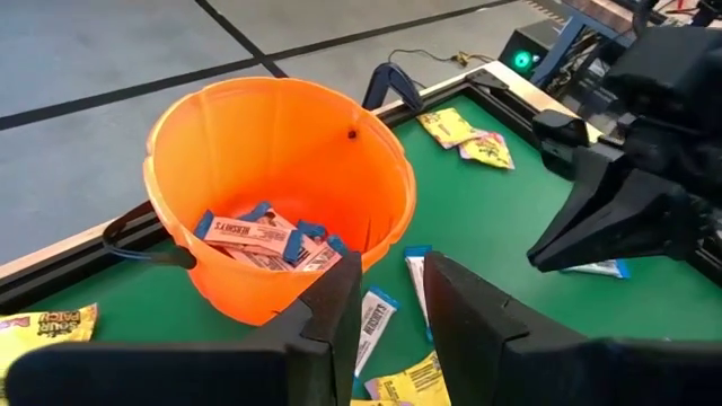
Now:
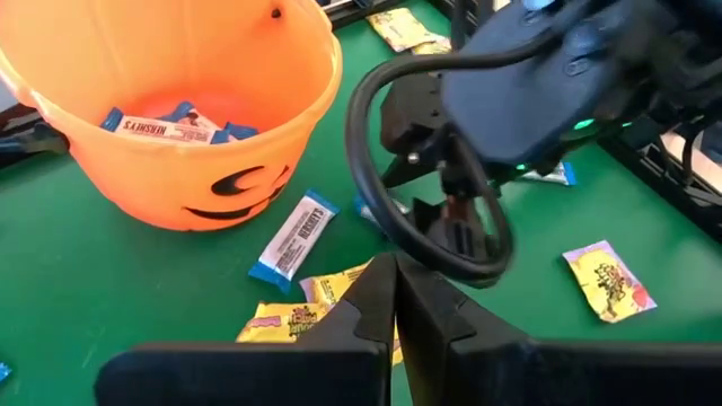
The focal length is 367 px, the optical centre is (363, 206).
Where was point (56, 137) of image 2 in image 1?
[188, 258]
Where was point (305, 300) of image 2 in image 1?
[370, 398]
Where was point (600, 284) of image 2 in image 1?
hidden
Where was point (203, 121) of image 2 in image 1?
[279, 220]
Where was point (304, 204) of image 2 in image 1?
[368, 300]
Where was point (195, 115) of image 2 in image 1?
[273, 215]
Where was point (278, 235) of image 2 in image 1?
hidden
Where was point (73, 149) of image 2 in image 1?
[197, 267]
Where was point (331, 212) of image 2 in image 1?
[392, 308]
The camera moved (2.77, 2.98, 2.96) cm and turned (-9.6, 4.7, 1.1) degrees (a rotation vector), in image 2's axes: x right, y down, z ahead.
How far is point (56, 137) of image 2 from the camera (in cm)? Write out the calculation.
Match in image 1: (188, 258)
Lens distortion: small
Corrected for the turn = (188, 258) rotated by (9.6, -4.7, -1.1) degrees = (152, 201)
Shift in x = 152 - 56 = 96 px
Pixels from centre = 152 - 363 = -211 px
Depth = (focal length * move right - pixels from centre * move ahead) / shift = (367 * 2.77 - (-211) * 2.96) / 96 = (1016.59 - (-624.56)) / 96 = 1641.15 / 96 = 17.1 cm
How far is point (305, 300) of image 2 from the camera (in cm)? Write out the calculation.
Match in image 1: (370, 398)
Lens distortion: small
Corrected for the turn = (370, 398) rotated by (9.6, -4.7, -1.1) degrees = (343, 326)
Shift in x = 343 - 305 = 38 px
Pixels from centre = 343 - 363 = -20 px
Depth = (focal length * move right - pixels from centre * move ahead) / shift = (367 * 2.77 - (-20) * 2.96) / 38 = (1016.59 - (-59.2)) / 38 = 1075.79 / 38 = 28.3 cm
